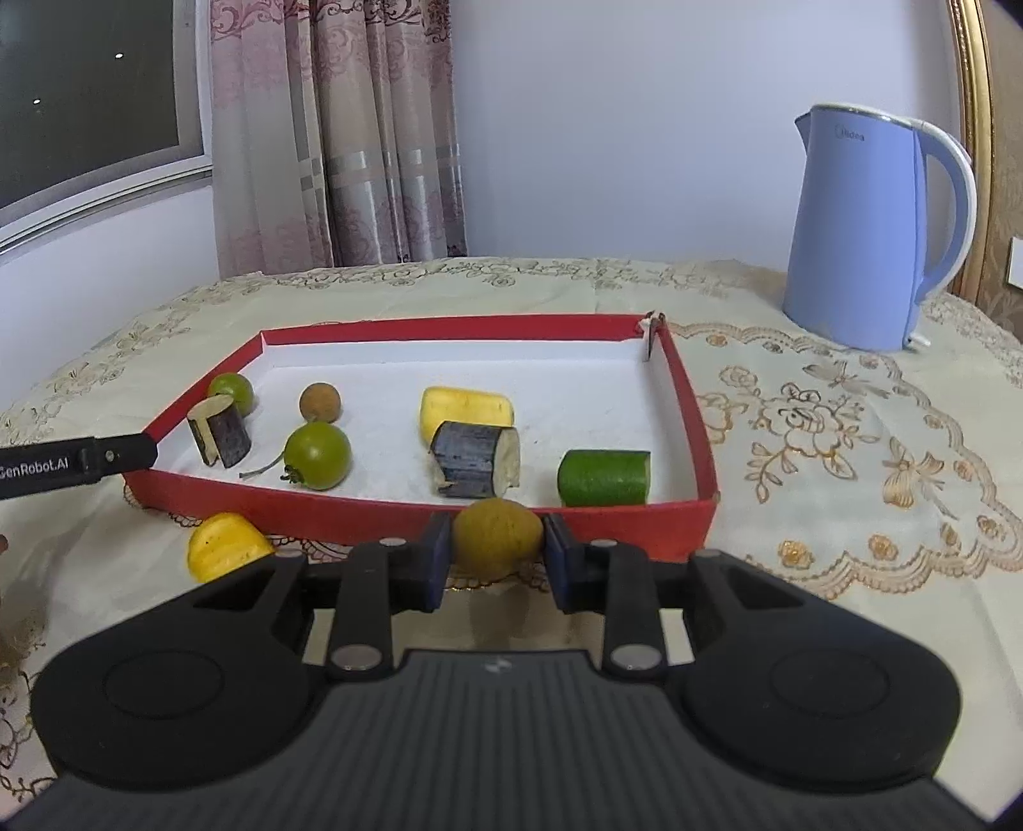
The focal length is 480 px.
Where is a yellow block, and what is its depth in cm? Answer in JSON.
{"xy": [466, 410], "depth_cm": 24.6}
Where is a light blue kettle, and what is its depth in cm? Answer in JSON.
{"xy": [875, 231], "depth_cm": 30.5}
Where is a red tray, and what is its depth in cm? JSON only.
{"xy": [397, 509], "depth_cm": 16.8}
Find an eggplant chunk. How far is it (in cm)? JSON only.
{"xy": [219, 430], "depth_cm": 24.7}
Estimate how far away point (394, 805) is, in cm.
3.3
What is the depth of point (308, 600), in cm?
8.2
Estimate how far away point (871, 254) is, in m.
0.315
